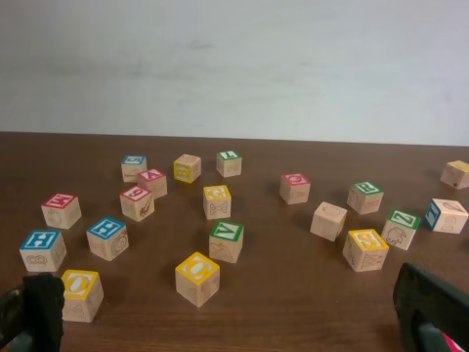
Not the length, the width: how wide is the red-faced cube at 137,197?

Approximately 4.0 cm

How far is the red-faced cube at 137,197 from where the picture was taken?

Approximately 39.5 cm

